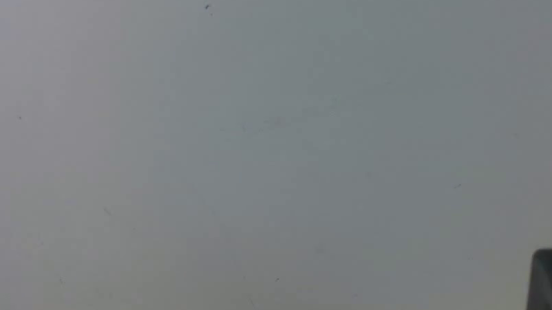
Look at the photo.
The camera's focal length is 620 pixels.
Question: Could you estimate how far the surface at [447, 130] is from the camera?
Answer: Approximately 53.0 centimetres.

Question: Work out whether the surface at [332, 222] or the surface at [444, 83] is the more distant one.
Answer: The surface at [332, 222], I'd say.

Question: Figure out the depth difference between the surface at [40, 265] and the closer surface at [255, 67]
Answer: Around 19.0 centimetres deeper.

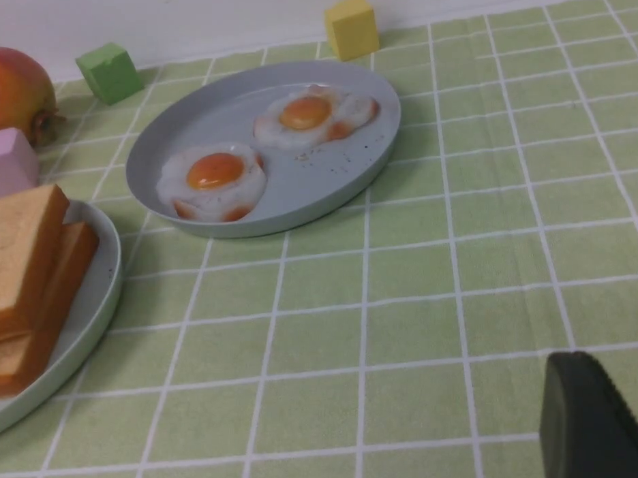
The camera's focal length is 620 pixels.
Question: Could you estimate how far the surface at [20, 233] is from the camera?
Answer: Approximately 35.3 centimetres.

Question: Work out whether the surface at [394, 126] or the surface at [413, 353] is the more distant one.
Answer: The surface at [394, 126], I'd say.

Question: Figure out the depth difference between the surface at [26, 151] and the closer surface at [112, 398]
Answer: Around 16.0 centimetres deeper.

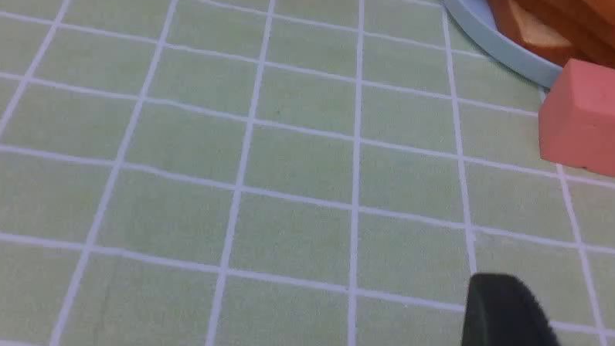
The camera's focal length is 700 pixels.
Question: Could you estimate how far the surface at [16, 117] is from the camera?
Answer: Approximately 28.0 centimetres.

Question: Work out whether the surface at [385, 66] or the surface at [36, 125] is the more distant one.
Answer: The surface at [385, 66], I'd say.

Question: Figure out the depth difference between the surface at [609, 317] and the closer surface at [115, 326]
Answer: Around 4.1 centimetres deeper.

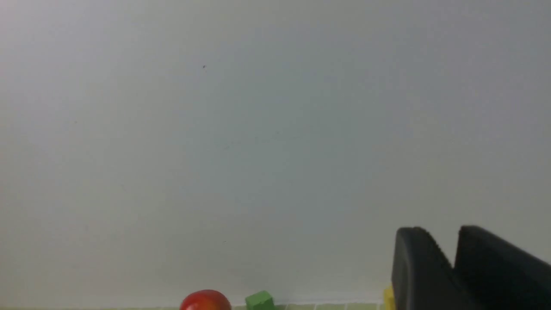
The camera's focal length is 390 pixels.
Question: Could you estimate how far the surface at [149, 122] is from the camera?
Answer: Approximately 61.9 centimetres.

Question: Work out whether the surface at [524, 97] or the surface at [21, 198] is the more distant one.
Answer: The surface at [21, 198], I'd say.

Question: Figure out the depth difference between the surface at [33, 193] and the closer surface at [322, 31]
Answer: Around 23.1 centimetres deeper.

